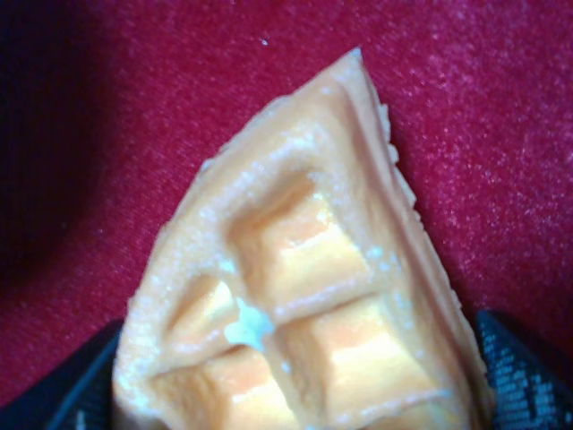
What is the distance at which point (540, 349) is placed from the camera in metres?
0.104

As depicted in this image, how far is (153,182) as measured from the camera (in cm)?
11.9

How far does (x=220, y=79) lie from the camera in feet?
0.362

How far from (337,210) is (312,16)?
0.142 feet

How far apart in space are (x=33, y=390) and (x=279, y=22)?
0.257ft

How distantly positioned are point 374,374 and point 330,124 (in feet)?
0.143

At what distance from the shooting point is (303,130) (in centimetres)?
8.0

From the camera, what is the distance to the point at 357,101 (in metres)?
0.085

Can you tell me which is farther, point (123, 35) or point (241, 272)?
point (123, 35)

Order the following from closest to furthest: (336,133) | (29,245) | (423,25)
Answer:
1. (336,133)
2. (423,25)
3. (29,245)

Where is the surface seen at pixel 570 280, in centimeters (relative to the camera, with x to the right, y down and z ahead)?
(6.1, 1.3, 11.6)

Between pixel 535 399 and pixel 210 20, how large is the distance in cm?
9.7

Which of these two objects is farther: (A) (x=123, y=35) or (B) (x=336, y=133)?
(A) (x=123, y=35)

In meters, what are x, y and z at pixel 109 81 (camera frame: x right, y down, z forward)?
(-0.036, -0.028, 0.113)

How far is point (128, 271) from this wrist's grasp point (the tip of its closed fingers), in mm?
45

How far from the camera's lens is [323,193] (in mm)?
84

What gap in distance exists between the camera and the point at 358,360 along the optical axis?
9.5 centimetres

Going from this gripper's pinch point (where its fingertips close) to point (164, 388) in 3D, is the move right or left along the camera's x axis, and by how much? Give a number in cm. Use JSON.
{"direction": "left", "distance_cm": 2.5}

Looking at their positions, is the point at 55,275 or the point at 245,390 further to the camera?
the point at 55,275

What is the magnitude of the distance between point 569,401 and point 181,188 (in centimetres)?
8.6

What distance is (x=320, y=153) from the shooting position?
8.0cm

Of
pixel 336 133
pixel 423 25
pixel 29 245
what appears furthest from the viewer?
pixel 29 245

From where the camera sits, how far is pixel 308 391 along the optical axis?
92 mm

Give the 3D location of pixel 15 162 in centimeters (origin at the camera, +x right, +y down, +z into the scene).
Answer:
(-5.9, -1.2, 12.0)

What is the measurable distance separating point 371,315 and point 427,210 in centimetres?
3.2

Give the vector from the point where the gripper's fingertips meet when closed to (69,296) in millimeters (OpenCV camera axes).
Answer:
(-56, -12, 10)
